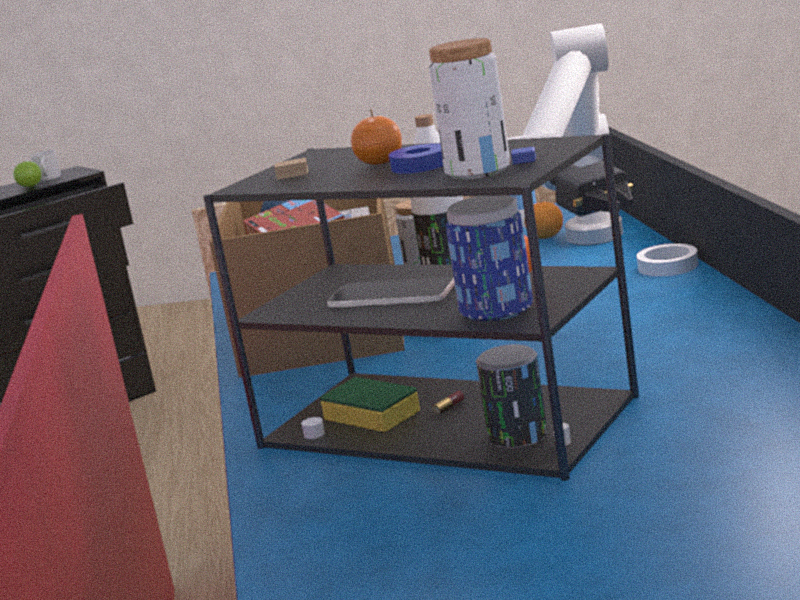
1. How far is the surface at (x=566, y=165) away from the block at (x=523, y=155)? (Unit: cm)
Looks like 5 cm.
2. please estimate depth for the block at (x=523, y=155)
(Unit: cm)
It's roughly 145 cm from the lens.
3. The battery at (x=448, y=402) — depth? (Unit: cm)
The camera is 167 cm from the battery at (x=448, y=402).
4. Compute the depth of the surface at (x=566, y=165) in camera coordinates. (Unit: cm)
Roughly 144 cm.
5. Can you tell how far the jar at (x=469, y=108) is from the camera? (Unit: cm)
It's 139 cm away.
6. The surface at (x=799, y=520) is it farther from camera than the surface at (x=583, y=241)? (yes/no)
No.
7. Any idea how far the jar at (x=469, y=108) is from the battery at (x=448, y=402)? (Unit: cm)
Around 44 cm, point to point.
8. How far is the surface at (x=159, y=33) from where the picture was taken? (Unit: cm)
Estimated at 454 cm.
